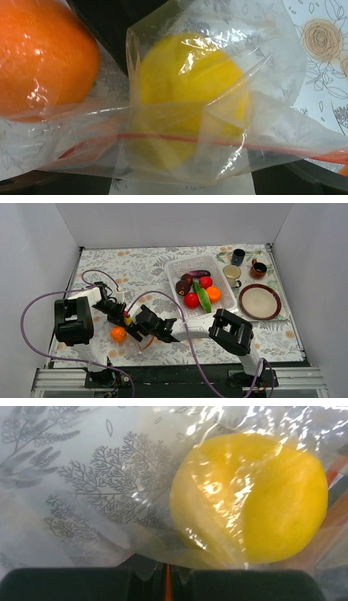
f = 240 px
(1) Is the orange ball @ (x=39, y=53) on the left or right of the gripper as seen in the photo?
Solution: Left.
